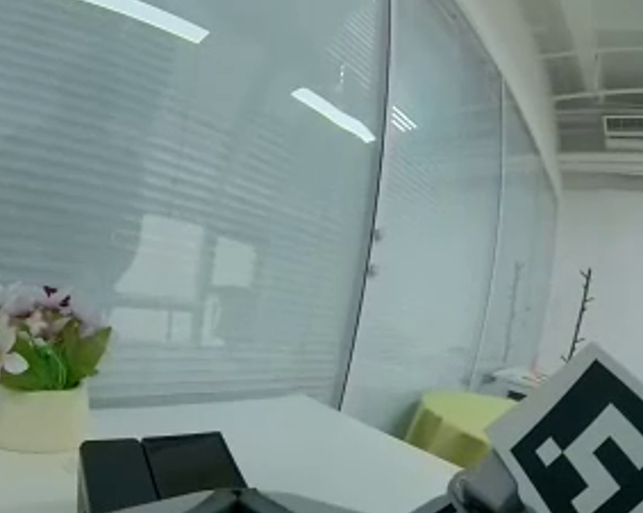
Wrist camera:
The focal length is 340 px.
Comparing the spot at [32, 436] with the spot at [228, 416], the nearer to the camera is the spot at [32, 436].
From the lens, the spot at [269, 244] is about 0.676 meters away.
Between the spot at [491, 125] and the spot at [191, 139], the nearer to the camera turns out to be the spot at [191, 139].
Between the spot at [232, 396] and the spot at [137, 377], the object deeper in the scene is the spot at [232, 396].
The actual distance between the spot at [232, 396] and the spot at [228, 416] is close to 0.099 meters.
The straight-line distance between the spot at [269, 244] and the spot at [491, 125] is 1.447 meters.
